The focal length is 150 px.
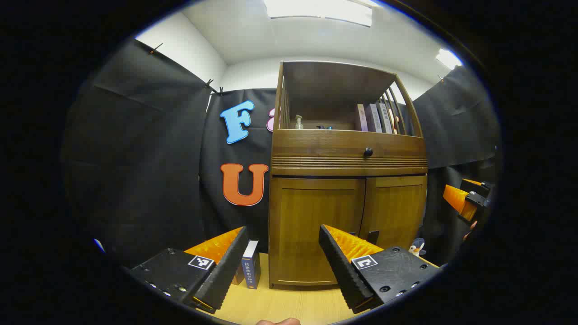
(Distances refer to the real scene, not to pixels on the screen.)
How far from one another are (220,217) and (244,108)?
0.861m

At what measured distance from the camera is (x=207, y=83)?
808mm

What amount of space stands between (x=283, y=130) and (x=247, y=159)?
501 millimetres

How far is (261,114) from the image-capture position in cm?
91.6

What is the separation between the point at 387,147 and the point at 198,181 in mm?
952

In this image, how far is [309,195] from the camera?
0.375 meters

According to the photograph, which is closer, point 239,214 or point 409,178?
point 409,178

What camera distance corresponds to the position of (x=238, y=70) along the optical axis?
1.555 metres

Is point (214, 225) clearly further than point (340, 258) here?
Yes

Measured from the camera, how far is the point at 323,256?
35.6cm

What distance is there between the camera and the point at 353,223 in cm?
35.8

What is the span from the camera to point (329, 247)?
0.349 feet

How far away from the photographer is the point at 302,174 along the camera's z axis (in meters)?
0.377

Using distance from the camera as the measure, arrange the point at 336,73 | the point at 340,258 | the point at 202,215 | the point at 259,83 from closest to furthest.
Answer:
the point at 340,258
the point at 336,73
the point at 202,215
the point at 259,83

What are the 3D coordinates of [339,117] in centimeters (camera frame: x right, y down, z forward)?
(31.9, -32.6, 81.5)

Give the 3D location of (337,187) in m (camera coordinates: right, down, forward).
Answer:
(0.134, 0.073, 0.370)

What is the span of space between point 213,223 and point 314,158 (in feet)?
2.746
